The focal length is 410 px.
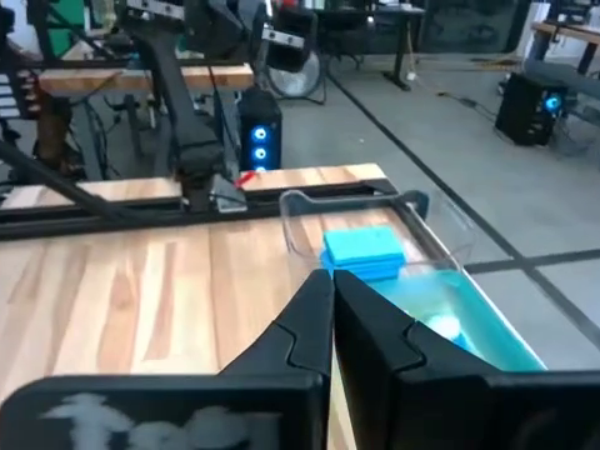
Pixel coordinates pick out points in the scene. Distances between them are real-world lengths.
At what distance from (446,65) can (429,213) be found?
543.1 cm

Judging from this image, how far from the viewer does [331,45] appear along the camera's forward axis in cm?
500.2

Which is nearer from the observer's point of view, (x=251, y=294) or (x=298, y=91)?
(x=251, y=294)

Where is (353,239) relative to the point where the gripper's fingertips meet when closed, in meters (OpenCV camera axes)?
(0.065, 0.003, 0.477)

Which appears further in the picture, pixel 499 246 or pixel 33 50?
pixel 499 246

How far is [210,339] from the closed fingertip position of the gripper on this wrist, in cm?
44.0

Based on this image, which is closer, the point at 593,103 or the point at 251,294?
the point at 251,294

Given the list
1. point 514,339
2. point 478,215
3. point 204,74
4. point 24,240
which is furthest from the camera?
point 478,215

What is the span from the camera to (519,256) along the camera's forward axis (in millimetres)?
2082

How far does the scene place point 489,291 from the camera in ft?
6.101

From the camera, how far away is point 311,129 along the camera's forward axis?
11.402 ft

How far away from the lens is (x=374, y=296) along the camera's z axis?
0.087 m

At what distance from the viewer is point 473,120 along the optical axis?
3.794m

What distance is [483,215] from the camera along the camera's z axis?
2.415 metres

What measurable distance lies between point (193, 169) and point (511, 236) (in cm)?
208.0

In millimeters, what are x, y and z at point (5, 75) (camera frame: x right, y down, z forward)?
(-1085, -551, 1482)

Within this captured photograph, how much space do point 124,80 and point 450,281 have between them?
1413 millimetres

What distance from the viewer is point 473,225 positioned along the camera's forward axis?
2.324m

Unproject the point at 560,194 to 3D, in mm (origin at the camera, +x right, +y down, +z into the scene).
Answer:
(1719, -202, 2650)

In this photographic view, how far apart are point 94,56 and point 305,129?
2.048m

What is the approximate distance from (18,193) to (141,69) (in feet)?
3.001

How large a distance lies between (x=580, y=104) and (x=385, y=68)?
103.50 inches

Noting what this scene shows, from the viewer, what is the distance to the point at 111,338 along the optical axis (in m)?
0.506

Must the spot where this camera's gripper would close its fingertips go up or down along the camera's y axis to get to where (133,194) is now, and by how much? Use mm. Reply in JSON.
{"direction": "up", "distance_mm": 77}

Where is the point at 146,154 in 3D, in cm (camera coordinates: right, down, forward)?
(-98.7, -45.6, 261.6)

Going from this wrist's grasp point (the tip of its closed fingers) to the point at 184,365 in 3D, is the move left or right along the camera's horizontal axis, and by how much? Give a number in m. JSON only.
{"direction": "left", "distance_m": 0.147}

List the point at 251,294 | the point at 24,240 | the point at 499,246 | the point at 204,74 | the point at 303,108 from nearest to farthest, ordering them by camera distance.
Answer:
the point at 251,294 < the point at 24,240 < the point at 204,74 < the point at 499,246 < the point at 303,108
